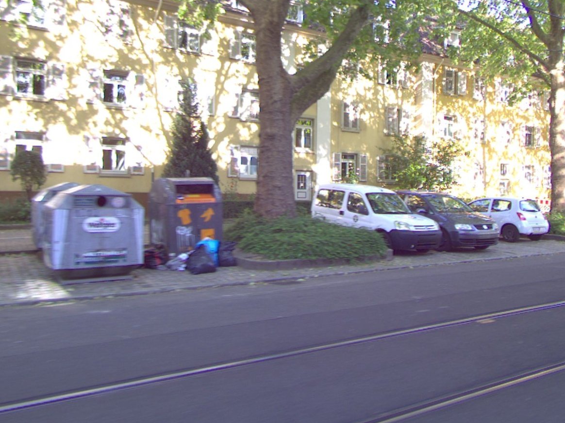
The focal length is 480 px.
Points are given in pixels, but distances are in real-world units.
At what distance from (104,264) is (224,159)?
16295 mm

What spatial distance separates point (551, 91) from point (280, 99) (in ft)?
43.2

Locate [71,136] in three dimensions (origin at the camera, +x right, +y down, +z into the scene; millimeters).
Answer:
(-9106, -3080, 20168)

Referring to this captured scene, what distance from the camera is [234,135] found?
24311 mm

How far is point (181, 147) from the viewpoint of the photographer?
19.9 m

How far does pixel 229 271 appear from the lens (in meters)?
9.25

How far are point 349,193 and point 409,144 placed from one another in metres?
11.6

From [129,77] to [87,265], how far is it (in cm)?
1530

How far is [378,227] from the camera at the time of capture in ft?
41.2

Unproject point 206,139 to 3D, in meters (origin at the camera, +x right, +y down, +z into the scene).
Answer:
(-3.36, -3.05, 20.82)

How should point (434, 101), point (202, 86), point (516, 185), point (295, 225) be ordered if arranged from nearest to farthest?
point (295, 225) < point (202, 86) < point (434, 101) < point (516, 185)

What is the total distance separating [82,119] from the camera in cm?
2037

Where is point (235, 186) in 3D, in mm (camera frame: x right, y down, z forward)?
(-2424, -1264, 24510)

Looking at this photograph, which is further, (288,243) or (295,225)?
(295,225)

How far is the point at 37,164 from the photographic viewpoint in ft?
56.2

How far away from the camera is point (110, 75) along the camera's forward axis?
75.8 ft

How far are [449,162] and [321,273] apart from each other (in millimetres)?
25791

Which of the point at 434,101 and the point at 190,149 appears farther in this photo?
the point at 434,101

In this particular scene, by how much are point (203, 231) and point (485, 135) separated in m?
29.8

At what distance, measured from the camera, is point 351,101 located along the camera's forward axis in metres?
28.3

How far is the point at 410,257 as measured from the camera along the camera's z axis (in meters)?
11.7

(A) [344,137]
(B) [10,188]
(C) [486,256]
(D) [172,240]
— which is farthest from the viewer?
(A) [344,137]

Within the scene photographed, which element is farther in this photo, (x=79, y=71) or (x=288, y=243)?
(x=79, y=71)
